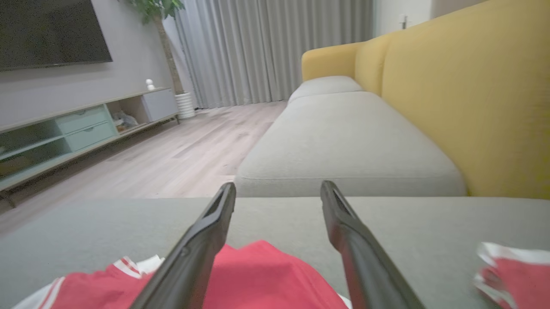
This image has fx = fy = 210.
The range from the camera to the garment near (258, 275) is 7.3 inches.
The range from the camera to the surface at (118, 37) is 93.4 inches.
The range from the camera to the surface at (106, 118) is 76.3 inches.
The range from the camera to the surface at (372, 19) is 108.7 inches.
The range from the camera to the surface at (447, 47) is 22.5 inches.
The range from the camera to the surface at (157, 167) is 63.0 inches.
